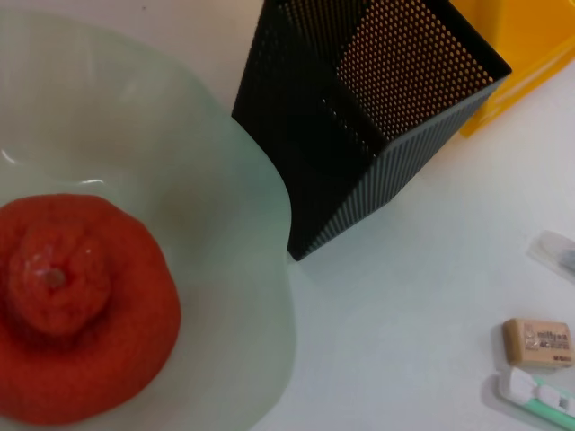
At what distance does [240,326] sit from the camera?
0.216 meters

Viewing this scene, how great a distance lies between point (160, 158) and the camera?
0.250 meters

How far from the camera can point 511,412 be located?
0.272 meters

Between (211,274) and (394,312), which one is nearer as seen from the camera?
(211,274)

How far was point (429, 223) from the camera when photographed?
310 millimetres

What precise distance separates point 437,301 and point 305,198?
0.101m

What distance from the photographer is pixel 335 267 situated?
0.925 ft

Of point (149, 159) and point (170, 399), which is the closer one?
point (170, 399)

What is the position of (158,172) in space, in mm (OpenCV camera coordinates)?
(-57, -21, 253)

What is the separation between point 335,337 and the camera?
0.870 feet

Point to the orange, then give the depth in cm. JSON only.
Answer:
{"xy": [76, 324], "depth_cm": 18.5}

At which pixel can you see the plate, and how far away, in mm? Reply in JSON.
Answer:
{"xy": [243, 269], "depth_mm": 225}

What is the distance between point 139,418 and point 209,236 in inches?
3.09

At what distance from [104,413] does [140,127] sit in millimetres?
122

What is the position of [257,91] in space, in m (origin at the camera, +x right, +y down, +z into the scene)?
(-0.010, -0.053, 0.229)

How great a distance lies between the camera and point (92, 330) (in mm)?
193

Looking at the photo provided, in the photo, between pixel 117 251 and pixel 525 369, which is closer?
pixel 117 251

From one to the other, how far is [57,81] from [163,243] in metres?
0.085

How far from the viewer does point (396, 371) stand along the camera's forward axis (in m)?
0.266
